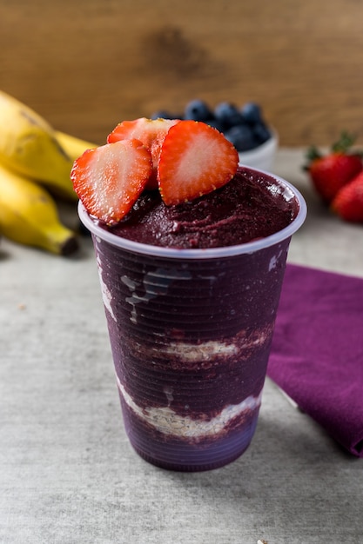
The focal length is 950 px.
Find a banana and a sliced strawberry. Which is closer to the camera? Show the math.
Banana: at (73, 144), depth: about 56.9 cm
Sliced strawberry: at (111, 178), depth: about 35.0 cm
Compare the depths: 35.0 < 56.9
Answer: sliced strawberry
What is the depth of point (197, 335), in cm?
35.0
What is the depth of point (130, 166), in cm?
34.9
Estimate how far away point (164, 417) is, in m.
0.37
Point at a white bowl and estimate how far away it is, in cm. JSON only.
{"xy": [261, 154], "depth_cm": 53.3}
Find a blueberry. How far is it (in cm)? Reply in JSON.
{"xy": [241, 137], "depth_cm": 53.0}
